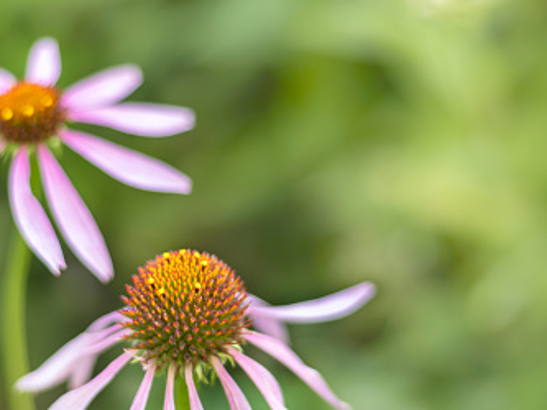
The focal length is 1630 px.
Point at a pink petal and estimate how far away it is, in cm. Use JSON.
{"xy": [74, 217], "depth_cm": 39.4}
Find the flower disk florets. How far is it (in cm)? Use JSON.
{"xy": [184, 309], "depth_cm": 40.4}
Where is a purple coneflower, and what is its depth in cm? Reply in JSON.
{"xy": [40, 130], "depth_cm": 46.8}
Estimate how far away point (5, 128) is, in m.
0.47
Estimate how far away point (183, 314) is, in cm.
40.1
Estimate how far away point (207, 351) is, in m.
0.39
